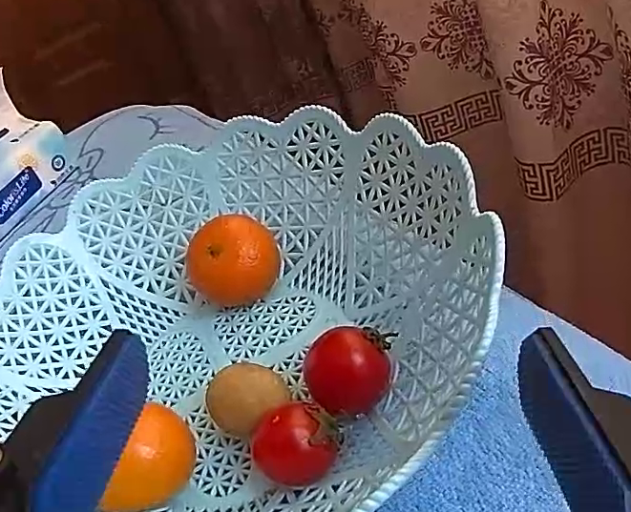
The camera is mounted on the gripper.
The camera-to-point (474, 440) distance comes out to 17.1 cm.
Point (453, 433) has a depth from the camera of 17.6 cm.
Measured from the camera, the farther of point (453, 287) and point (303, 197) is point (303, 197).
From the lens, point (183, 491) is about 19.1 cm away.
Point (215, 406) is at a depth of 18.9 cm.
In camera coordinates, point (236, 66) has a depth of 102.6 cm.
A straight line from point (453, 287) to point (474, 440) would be 5.0 cm long.
